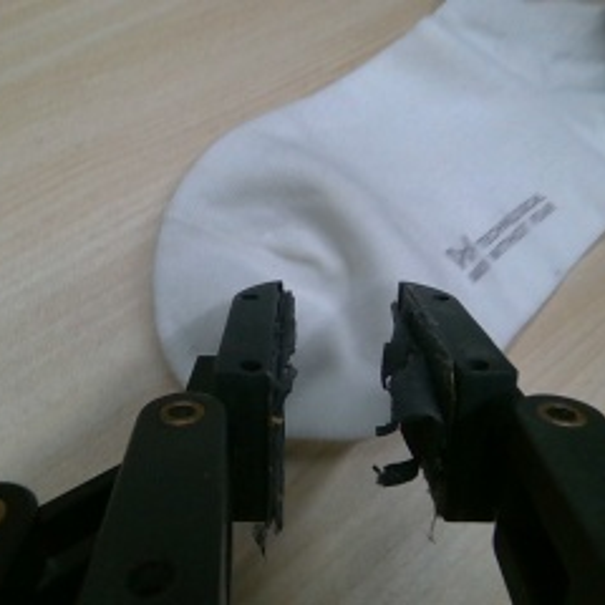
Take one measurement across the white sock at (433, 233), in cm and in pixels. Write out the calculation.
True size ≈ 8.5 cm
Edge pixels: (335, 85), (506, 344)
Size in the image = √((506 - 335)² + (344 - 85)²) = 310 px
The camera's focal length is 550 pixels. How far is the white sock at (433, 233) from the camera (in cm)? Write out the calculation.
Depth = focal length × true size / size in the image = 550 × 8.5 / 310 = 15.1 cm
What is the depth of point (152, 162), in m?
0.13
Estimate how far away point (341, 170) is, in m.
0.14
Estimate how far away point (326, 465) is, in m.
0.11
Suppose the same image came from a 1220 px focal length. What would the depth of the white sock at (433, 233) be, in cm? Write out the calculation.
Depth = focal length × true size / size in the image = 1220 × 8.5 / 310 = 33.5 cm
